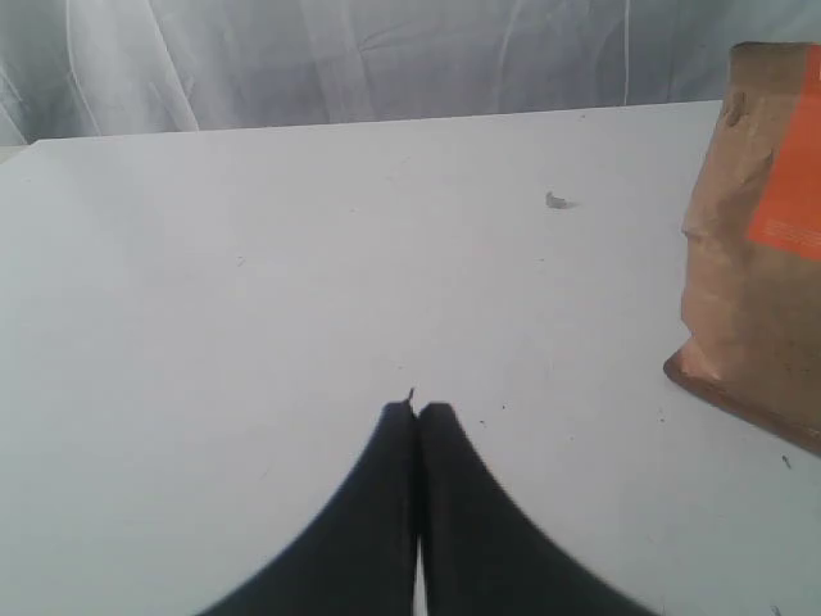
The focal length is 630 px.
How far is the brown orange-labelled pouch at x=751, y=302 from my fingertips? 22.1 cm from the fingertips.
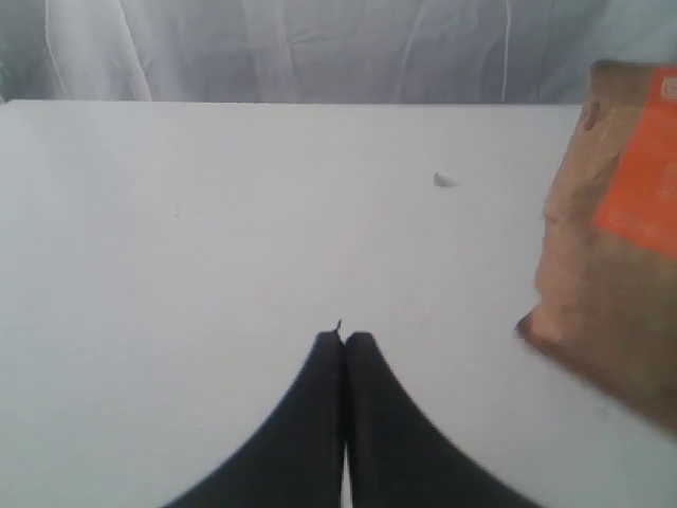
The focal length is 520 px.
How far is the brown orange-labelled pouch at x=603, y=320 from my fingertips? 22.8 cm from the fingertips.
